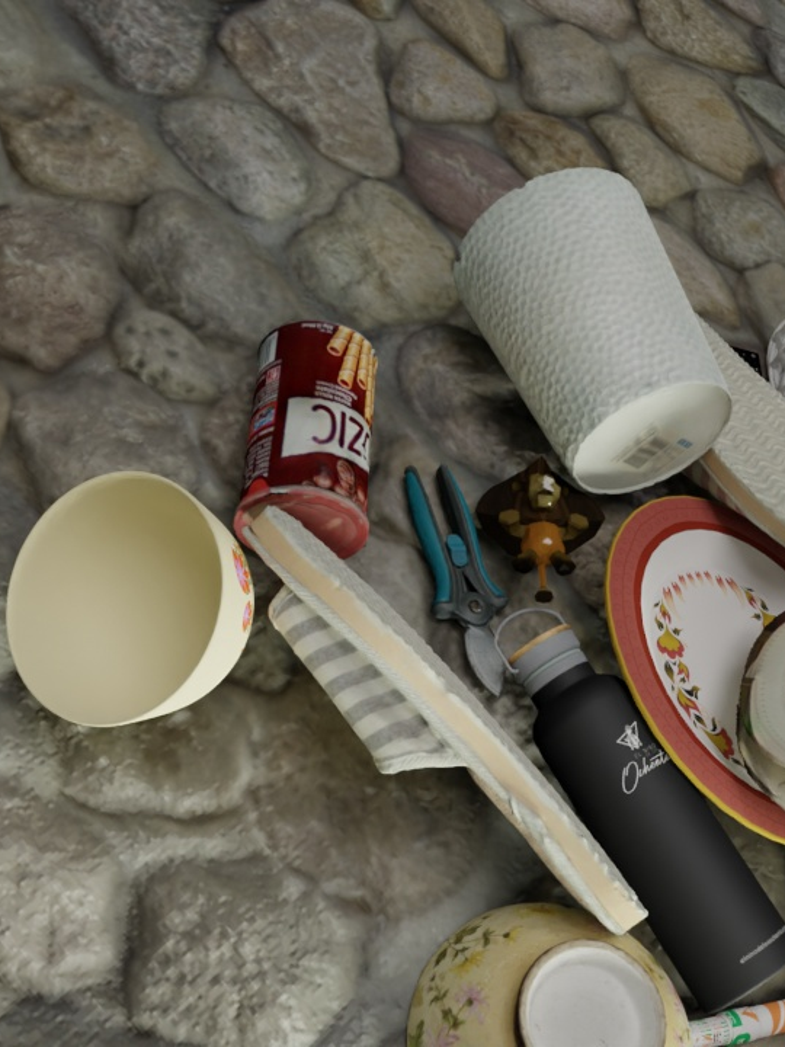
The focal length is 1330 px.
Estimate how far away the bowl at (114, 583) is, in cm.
64.2
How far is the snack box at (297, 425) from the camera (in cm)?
73.8
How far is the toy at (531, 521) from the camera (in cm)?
77.6
